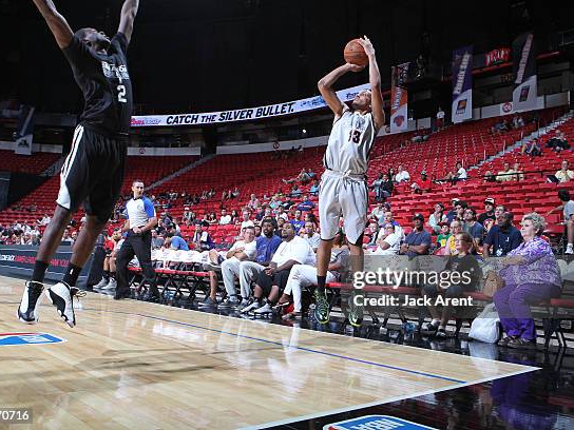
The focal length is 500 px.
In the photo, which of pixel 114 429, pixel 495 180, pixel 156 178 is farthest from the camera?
pixel 156 178

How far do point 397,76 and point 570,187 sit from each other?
38.2ft

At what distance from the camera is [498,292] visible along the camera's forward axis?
4.38 metres

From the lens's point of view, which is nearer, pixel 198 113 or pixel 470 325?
pixel 470 325

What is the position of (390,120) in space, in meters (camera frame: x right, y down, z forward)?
(4.17, -3.79, 20.15)

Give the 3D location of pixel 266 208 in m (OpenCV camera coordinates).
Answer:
(-0.57, -0.19, 13.86)

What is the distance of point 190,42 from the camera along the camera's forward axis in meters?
25.6

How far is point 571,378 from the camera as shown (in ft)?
9.50

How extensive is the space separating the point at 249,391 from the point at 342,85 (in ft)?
68.2

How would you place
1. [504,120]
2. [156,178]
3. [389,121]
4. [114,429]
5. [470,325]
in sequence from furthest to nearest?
[156,178] → [389,121] → [504,120] → [470,325] → [114,429]

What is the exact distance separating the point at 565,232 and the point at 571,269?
321 centimetres

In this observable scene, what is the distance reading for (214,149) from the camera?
2786cm

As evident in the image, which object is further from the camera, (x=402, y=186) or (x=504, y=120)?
(x=504, y=120)

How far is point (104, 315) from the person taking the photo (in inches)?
196

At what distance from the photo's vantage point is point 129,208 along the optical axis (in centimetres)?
663

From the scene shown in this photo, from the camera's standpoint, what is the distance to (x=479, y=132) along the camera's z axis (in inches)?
702

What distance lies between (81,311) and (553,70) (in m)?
19.4

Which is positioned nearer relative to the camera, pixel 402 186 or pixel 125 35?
pixel 125 35

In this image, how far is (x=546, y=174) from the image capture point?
35.0ft

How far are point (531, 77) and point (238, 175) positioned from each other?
1251cm

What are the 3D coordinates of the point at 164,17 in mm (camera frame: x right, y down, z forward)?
(-6176, -9937, 25105)

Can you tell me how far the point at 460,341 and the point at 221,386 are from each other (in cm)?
267

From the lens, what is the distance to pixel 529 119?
1746 cm
